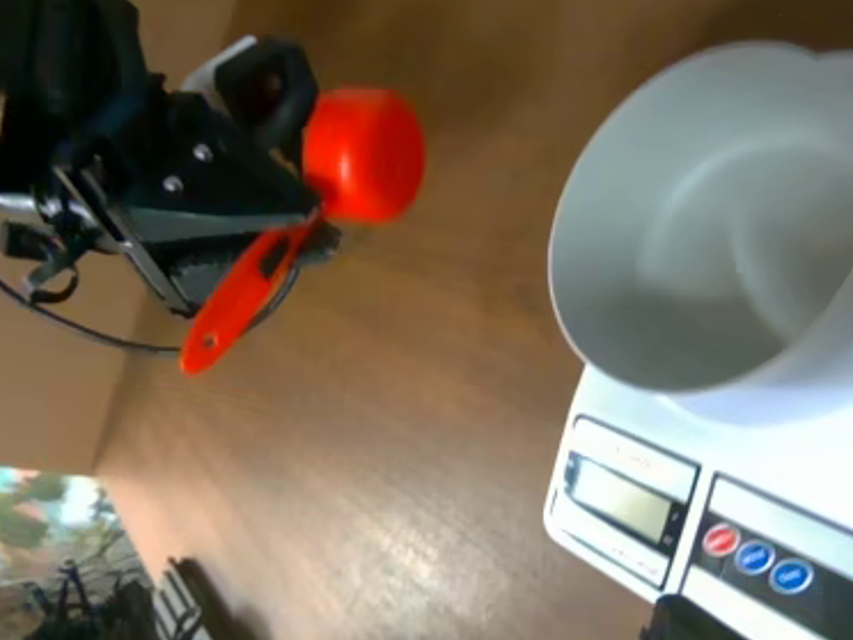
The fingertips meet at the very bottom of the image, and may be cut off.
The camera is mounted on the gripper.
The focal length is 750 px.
Measured left/right from the fingertips, the scale near 773,519 sits 0.132 m right.
The along-axis distance from the fingertips to the scale near 773,519 works out to 0.150 m.
